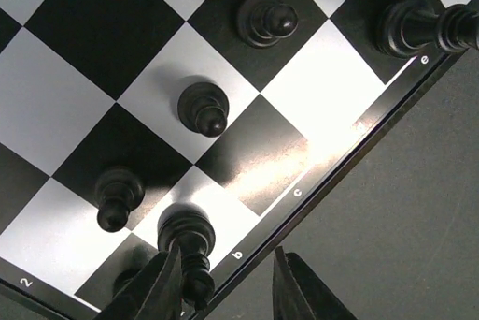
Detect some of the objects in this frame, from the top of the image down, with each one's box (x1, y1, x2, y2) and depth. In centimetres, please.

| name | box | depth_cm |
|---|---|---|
| black chess piece | [177, 82, 229, 138] | 9.9 |
| black chess piece | [95, 167, 145, 232] | 10.9 |
| black chess piece | [158, 207, 216, 311] | 11.9 |

